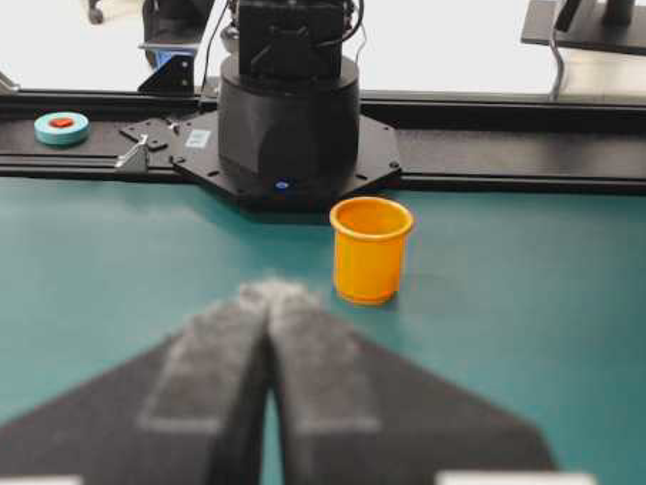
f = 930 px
- What distance separates pixel (599, 92) from the camera? [cm] A rough figure will do.
= 106
- For this photo, is pixel (591, 238) or pixel (641, 477) closer to the camera?
= pixel (641, 477)
- the depth at pixel (89, 193)? [cm] A rough figure will do.
= 82
- How far is pixel (444, 360) from where the picture was taken? [cm] A rough figure will do.
= 62
- how far away is pixel (444, 360) from pixel (641, 477)
[cm] A rough figure will do.
= 15
- Depth to pixel (307, 200), please. [cm] A rough figure will do.
= 77
